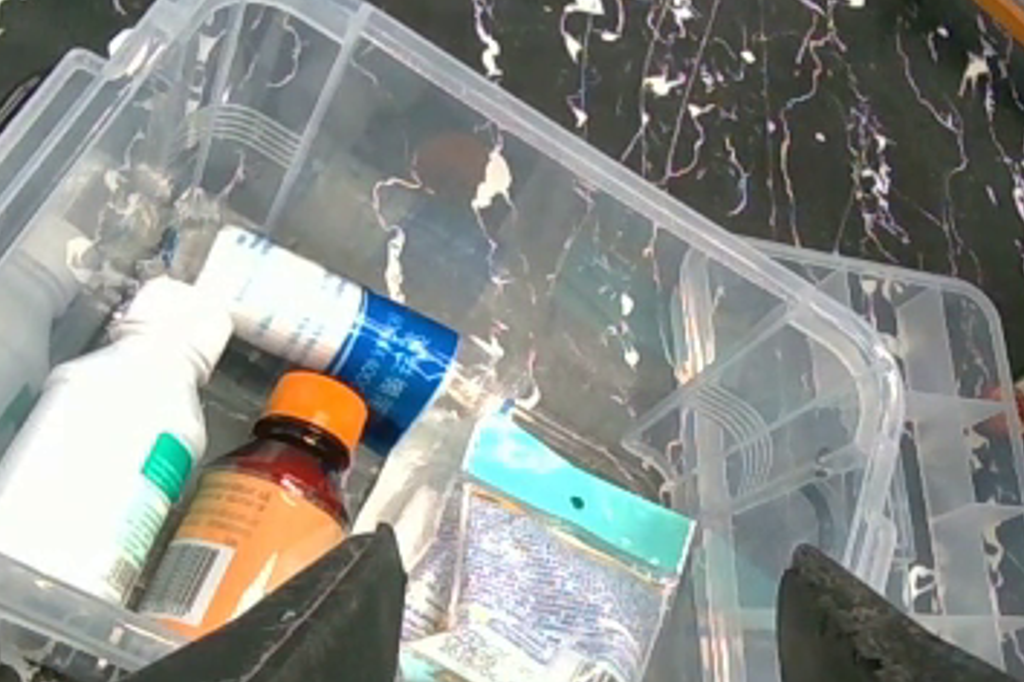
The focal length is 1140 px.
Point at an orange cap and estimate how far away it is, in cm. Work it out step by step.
Location: (308, 397)
Opposite edges: (276, 387), (362, 422)
Size in pixels = sqrt((362 - 276)**2 + (422 - 387)**2) = 93 px
Real size ~ 2.7 cm
Depth = focal length * real size / size in pixels = 1140 * 2.7 / 93 = 33.1 cm
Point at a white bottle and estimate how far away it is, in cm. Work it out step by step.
Location: (76, 504)
Opposite edges: (44, 393), (193, 470)
Size in pixels = sqrt((193 - 44)**2 + (470 - 393)**2) = 168 px
Real size ~ 4.2 cm
Depth = focal length * real size / size in pixels = 1140 * 4.2 / 168 = 28.5 cm
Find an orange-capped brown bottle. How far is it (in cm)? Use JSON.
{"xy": [267, 512], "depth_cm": 30.4}
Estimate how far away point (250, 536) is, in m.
0.300
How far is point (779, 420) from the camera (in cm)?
34.2
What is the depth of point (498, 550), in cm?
32.8
